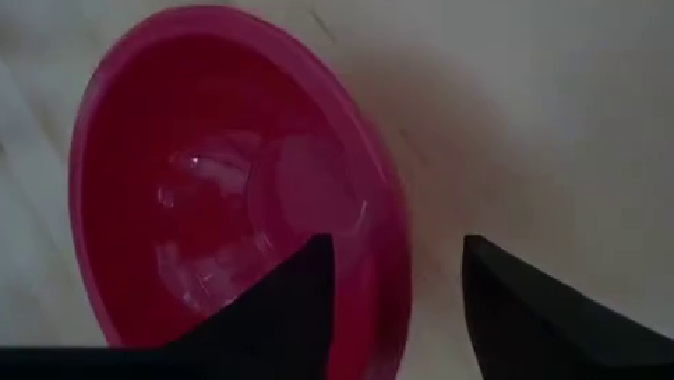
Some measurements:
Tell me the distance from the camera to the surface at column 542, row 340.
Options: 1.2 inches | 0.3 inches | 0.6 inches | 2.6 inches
2.6 inches
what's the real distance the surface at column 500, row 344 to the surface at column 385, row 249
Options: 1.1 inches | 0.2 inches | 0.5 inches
1.1 inches
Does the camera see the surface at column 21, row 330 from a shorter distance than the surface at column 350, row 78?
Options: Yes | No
No
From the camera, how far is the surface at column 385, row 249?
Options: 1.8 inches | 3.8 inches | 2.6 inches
3.8 inches
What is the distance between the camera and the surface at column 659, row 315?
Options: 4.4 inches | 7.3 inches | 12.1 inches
4.4 inches
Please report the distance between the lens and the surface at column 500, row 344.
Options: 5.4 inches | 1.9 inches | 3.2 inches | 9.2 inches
3.2 inches
